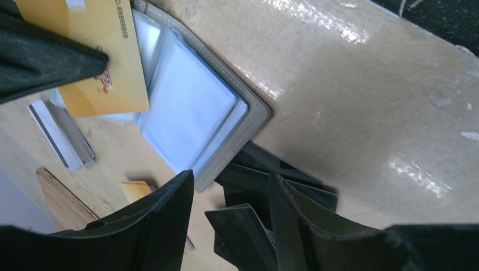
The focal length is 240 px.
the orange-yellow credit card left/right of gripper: left
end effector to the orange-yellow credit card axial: 6 cm
